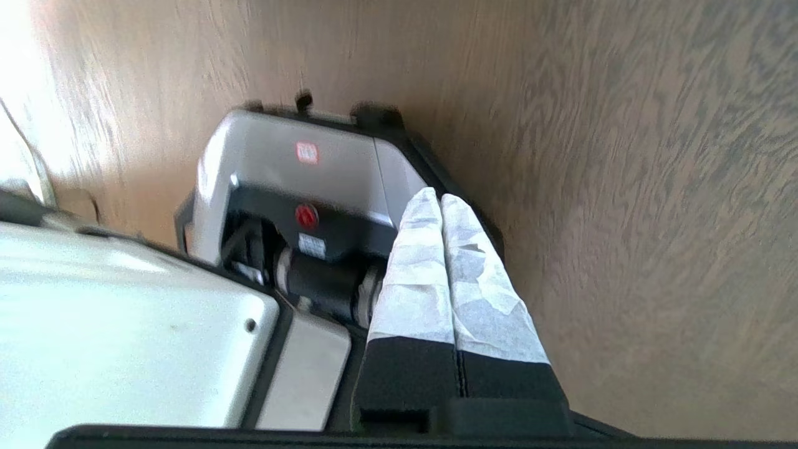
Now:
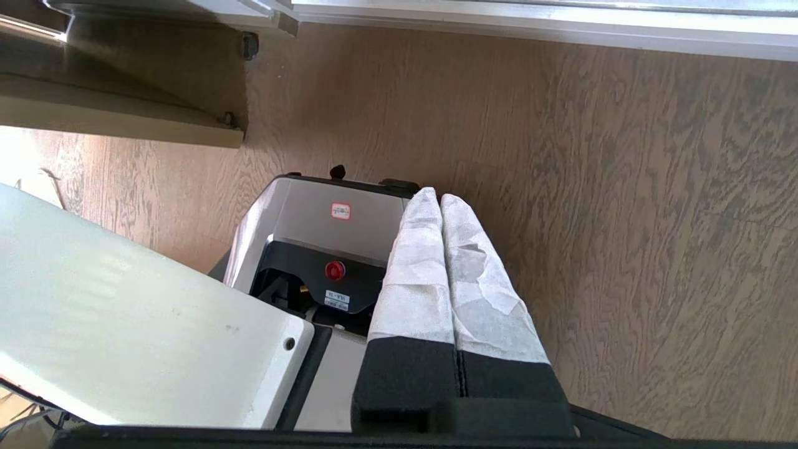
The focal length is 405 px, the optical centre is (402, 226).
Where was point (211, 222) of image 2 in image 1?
[178, 146]
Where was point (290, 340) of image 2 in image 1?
[251, 322]
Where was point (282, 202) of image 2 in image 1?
[243, 141]
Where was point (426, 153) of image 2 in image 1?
[406, 70]
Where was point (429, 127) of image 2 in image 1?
[410, 38]
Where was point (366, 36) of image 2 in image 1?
out of view
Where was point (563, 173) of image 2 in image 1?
[561, 95]
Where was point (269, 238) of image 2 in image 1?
[233, 181]
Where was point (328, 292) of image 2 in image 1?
[301, 235]
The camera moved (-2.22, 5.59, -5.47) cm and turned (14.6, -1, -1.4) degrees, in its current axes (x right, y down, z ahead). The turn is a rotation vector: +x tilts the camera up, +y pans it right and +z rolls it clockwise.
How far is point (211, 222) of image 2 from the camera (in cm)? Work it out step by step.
Match in image 1: (178, 146)
Lens distortion: small
Without the rotation = (178, 146) rotated by (-14.6, 1, 1.4) degrees = (192, 245)
Disparity in y = 245 - 222 = 23 px
Pixels from centre = 245 - 226 = 19 px
Depth = (focal length * move down - pixels from centre * move ahead) / disparity = (405 * 5.59 - 19 * (-5.47)) / 23 = (2263.95 - (-103.93)) / 23 = 2367.88 / 23 = 103.0 cm
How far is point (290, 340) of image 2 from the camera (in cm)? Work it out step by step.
Match in image 1: (251, 322)
Lens distortion: small
Without the rotation = (251, 322) rotated by (-14.6, 1, 1.4) degrees = (241, 435)
Disparity in y = 435 - 340 = 95 px
Pixels from centre = 435 - 226 = 209 px
Depth = (focal length * move down - pixels from centre * move ahead) / disparity = (405 * 5.59 - 209 * (-5.47)) / 95 = (2263.95 - (-1143.23)) / 95 = 3407.18 / 95 = 35.9 cm
